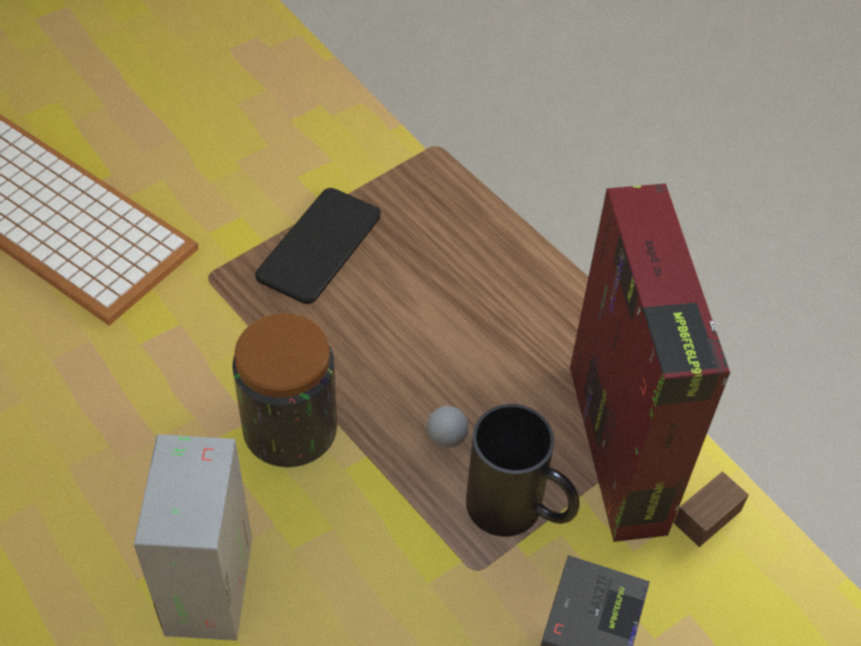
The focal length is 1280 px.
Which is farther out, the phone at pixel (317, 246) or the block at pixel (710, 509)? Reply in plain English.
Of the two, the phone at pixel (317, 246) and the block at pixel (710, 509), the farther is the phone.
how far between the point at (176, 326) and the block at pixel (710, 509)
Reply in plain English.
Straight-line distance, the point at (176, 326) to the block at pixel (710, 509): 0.55 m.
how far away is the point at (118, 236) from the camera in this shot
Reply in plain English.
The point at (118, 236) sits 1.34 m from the camera.
